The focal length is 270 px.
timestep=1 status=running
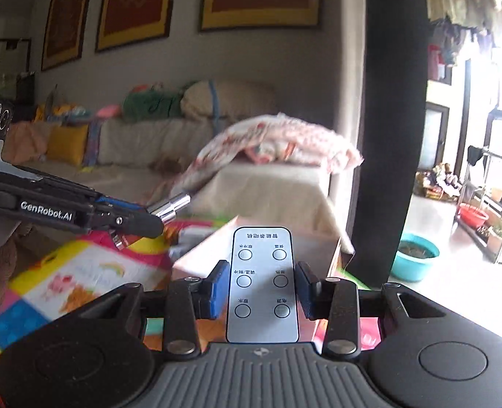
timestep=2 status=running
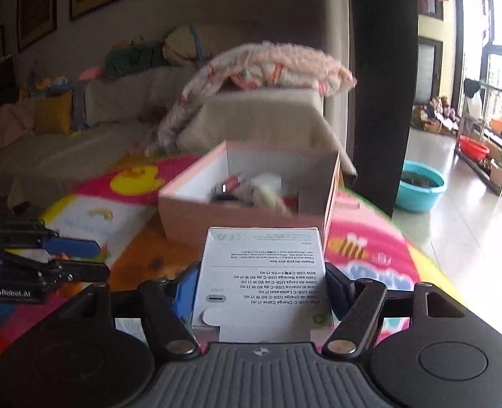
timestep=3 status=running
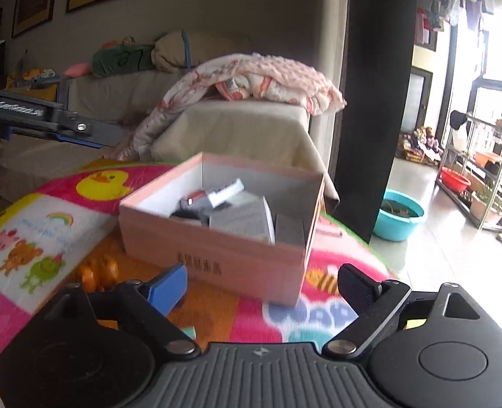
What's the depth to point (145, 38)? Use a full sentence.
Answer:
The estimated depth of point (145, 38) from the camera is 48.5 inches.
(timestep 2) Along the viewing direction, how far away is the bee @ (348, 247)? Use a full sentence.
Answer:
The z-distance from the camera to the bee @ (348, 247) is 12.3 inches.
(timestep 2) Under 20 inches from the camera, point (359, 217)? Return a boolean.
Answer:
true
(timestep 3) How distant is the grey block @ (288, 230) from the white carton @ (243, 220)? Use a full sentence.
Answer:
The grey block @ (288, 230) lies at a distance from the white carton @ (243, 220) of about 3.2 inches.
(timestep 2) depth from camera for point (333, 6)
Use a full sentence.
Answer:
Point (333, 6) sits 25.5 inches from the camera.
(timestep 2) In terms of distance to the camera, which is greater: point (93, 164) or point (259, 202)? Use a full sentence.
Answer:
Given point (93, 164) and point (259, 202), the farther one from the lens is point (93, 164).
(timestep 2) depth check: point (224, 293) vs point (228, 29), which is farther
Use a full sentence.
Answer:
Of point (224, 293) and point (228, 29), the more distant from the viewpoint is point (228, 29).
